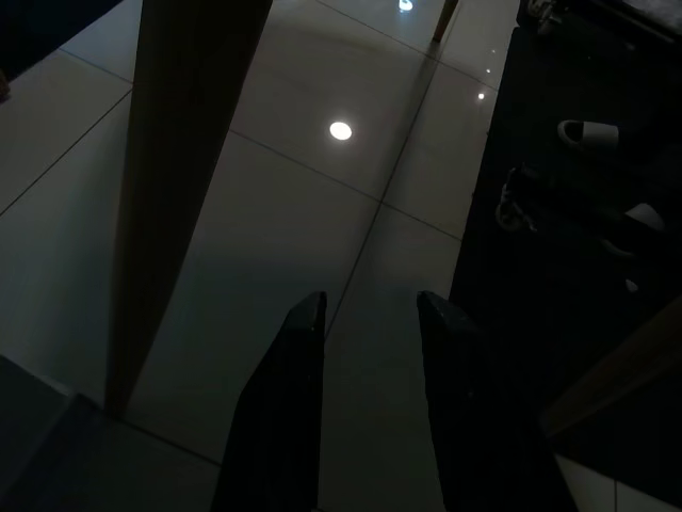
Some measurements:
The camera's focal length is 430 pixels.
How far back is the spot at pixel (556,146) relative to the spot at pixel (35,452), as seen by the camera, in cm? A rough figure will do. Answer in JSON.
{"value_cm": 67}
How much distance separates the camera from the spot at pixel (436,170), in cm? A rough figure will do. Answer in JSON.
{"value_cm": 101}
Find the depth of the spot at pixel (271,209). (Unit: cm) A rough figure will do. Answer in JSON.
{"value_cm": 85}
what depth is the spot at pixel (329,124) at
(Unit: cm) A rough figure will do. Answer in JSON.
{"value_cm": 99}
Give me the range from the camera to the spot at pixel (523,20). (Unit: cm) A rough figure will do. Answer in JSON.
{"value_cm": 142}
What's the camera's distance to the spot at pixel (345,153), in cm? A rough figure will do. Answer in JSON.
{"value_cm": 96}
